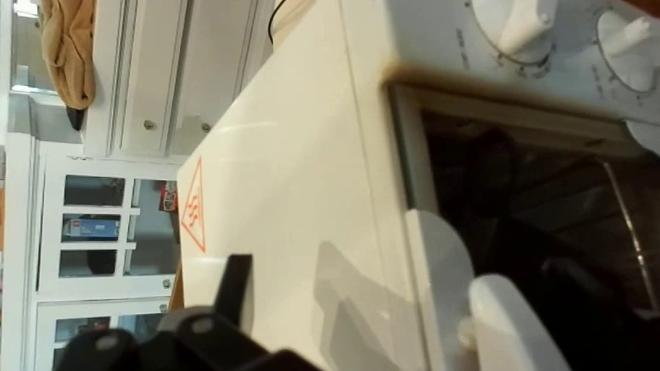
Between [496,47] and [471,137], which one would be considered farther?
[471,137]

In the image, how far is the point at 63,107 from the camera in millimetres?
1853

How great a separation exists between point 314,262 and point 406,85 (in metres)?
0.073

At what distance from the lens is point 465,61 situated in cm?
17.4

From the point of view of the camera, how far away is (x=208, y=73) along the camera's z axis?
5.518 ft

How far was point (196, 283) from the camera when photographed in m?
0.323

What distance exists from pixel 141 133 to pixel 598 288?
5.527ft

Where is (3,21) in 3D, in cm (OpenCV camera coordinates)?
(-106.4, -53.5, 169.4)

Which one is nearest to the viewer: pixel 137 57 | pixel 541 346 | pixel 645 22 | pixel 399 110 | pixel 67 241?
pixel 541 346

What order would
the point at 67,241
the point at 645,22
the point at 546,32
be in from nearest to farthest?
1. the point at 546,32
2. the point at 645,22
3. the point at 67,241

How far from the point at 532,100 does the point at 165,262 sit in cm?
203.9

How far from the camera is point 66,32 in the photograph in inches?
58.57

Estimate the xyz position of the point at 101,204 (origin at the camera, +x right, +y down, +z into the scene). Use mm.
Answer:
(-782, 64, 1767)

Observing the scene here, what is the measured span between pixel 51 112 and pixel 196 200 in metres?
1.719

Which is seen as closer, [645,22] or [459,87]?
[459,87]

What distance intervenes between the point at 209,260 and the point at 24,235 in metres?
1.580

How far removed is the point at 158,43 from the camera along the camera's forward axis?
5.145 ft

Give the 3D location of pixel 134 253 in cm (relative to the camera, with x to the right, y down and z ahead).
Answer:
(-74.6, 26.0, 197.2)

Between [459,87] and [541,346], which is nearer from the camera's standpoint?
[541,346]

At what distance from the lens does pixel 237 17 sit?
1.651 metres

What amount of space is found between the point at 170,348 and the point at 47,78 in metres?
2.016

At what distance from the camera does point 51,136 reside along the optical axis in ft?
5.286

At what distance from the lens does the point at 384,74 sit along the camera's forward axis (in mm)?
169
